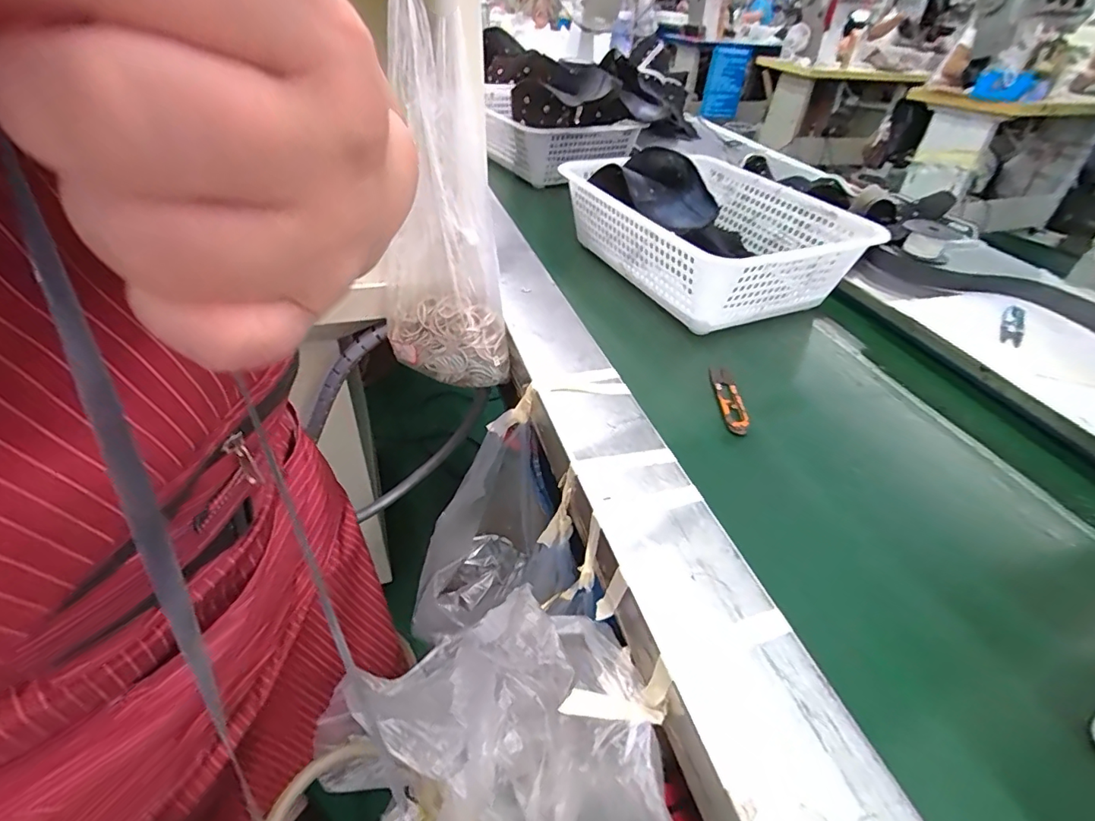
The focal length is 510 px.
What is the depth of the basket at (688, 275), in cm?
73.2
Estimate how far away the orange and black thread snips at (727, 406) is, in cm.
54.5
